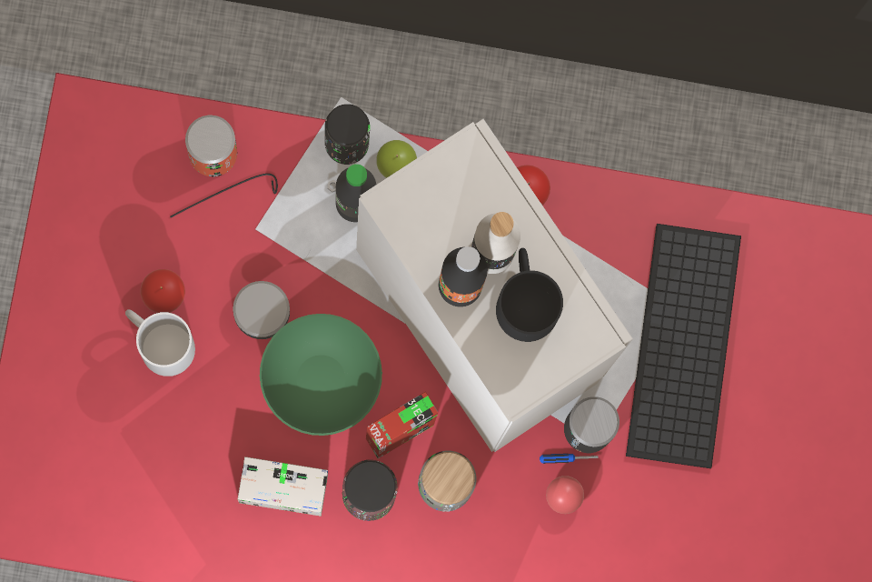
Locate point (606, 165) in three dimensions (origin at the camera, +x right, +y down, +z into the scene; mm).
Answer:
(309, -227, 5244)

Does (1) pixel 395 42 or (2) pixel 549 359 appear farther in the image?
(1) pixel 395 42

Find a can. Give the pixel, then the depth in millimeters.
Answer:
(591, 425), 4248 millimeters

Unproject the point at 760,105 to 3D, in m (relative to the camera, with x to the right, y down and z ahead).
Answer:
(0.592, -0.337, 5.271)

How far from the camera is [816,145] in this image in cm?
526.4

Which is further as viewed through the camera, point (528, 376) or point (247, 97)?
point (247, 97)

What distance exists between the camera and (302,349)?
4.353 metres

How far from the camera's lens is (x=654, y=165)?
17.216 ft

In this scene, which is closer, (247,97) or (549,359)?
(549,359)

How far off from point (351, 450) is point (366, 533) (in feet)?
0.414

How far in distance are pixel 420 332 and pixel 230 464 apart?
0.354m

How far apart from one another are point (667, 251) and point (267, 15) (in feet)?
3.875

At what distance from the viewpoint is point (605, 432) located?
13.935 ft

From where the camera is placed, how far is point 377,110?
5.244m

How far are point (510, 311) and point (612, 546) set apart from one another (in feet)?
1.827

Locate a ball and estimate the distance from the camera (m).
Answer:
[565, 495], 4.287 m

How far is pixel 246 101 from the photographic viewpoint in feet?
17.185

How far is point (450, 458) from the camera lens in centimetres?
423.3

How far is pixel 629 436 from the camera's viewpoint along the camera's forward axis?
4347mm
